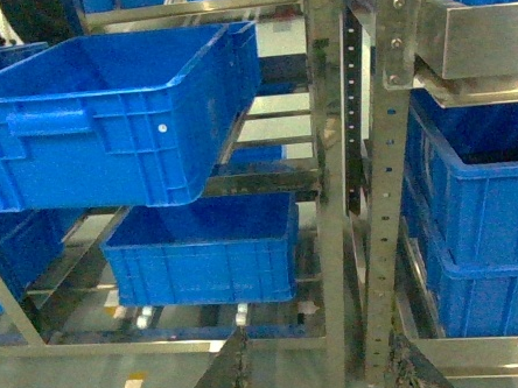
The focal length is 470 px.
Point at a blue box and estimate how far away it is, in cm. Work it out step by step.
Location: (217, 249)
Opposite edges: (104, 252), (293, 247)
Apparent span = √((293 − 104)² + (252 − 247)²) = 189 px
Physical span ≈ 41.4 cm
Depth = focal length × physical span / apparent span = 470 × 41.4 / 189 = 103.0 cm
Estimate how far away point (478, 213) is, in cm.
67.6
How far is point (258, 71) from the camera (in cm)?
111.0
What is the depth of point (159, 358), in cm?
130.6
